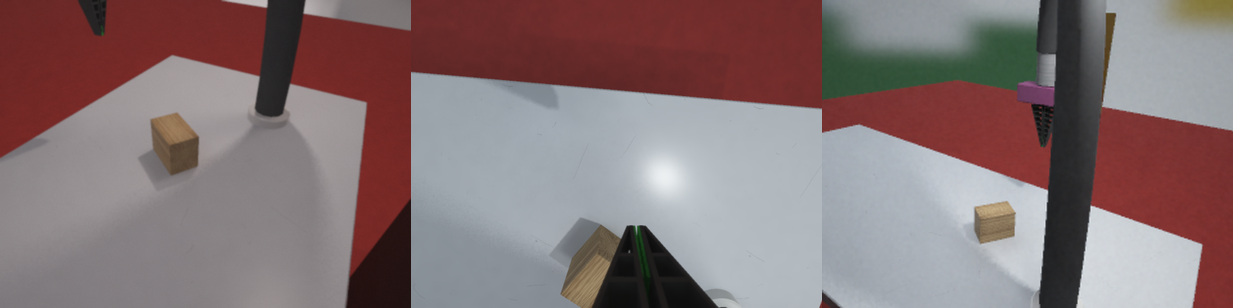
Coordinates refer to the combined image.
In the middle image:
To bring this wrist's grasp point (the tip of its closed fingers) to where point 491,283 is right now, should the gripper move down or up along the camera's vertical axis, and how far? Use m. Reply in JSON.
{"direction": "down", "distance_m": 0.181}

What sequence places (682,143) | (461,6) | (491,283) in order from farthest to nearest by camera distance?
(461,6) > (491,283) > (682,143)

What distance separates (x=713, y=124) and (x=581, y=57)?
84.5 cm

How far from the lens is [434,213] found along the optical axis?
28.0cm

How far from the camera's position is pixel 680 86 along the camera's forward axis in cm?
92.2

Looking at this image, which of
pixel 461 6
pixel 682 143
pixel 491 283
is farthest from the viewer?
pixel 461 6

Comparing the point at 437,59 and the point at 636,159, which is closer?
the point at 636,159

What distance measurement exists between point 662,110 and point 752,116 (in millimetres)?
133

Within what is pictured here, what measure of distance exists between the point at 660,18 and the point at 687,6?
14.0 centimetres

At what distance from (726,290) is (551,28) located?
3.794 feet

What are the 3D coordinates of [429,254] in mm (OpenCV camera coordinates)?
(-314, 170, 293)

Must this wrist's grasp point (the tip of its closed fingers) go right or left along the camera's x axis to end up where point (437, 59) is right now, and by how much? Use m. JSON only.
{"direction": "left", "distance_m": 0.928}

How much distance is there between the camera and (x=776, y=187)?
0.276 meters

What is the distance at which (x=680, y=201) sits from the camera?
27.9 cm

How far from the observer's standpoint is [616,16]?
863 mm

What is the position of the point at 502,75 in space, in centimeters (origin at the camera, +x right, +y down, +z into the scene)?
(-59.6, -40.6, 90.9)

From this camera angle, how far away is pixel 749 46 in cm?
89.0

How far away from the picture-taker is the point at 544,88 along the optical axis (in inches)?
9.75

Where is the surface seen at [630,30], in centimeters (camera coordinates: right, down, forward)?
(6.9, -61.6, 87.5)

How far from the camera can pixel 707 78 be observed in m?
0.916

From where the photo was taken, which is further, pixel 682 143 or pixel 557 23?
pixel 557 23

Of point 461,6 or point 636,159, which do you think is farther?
point 461,6

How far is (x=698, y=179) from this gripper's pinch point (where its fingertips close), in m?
0.214

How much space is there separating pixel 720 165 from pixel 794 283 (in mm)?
264

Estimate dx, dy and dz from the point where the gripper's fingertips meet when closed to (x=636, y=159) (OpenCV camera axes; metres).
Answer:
(0.020, -0.036, 0.172)

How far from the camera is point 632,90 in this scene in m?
0.925

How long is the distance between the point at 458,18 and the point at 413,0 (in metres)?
0.221
